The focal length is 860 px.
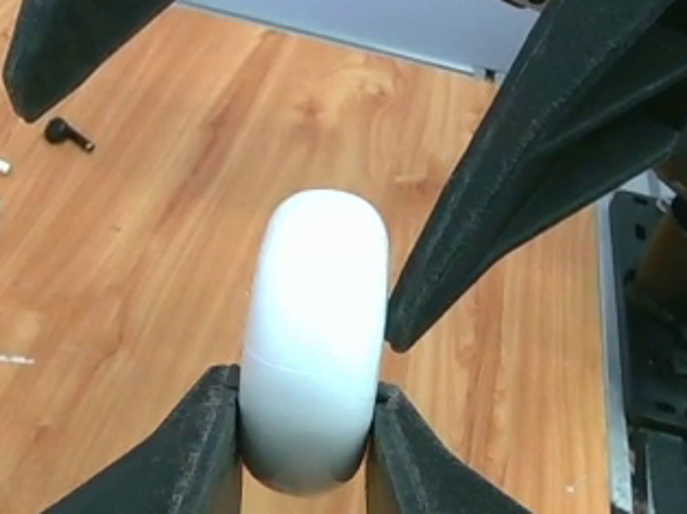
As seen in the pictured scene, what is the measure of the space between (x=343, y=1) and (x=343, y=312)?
680 millimetres

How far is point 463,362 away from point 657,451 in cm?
10.6

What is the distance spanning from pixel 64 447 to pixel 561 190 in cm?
28.0

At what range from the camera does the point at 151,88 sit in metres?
0.589

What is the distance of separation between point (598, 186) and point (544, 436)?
0.281 metres

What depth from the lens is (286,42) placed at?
67.0 cm

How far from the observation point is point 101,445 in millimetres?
373

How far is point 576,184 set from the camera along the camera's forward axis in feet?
0.541

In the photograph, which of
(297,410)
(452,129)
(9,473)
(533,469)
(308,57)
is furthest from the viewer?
(308,57)

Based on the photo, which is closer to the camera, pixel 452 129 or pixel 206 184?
pixel 206 184

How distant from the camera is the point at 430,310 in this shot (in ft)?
0.462

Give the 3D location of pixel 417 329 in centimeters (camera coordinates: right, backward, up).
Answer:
(1.2, -14.2, -1.2)

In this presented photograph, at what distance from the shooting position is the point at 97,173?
0.511 meters

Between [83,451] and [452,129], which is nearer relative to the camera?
[83,451]

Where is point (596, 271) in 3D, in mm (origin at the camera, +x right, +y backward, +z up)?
(155, -529, -9)

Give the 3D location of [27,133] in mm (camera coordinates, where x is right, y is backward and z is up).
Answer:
(-198, -526, 77)

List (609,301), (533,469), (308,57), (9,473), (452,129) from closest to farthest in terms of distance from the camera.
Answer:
(9,473)
(533,469)
(609,301)
(452,129)
(308,57)

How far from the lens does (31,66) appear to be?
0.164 m

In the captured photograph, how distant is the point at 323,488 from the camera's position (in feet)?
0.413

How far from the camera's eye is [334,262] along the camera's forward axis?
123 millimetres

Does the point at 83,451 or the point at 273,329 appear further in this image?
the point at 83,451

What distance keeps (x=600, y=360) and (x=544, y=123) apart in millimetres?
366

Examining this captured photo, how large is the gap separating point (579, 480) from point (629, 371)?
3.12 inches
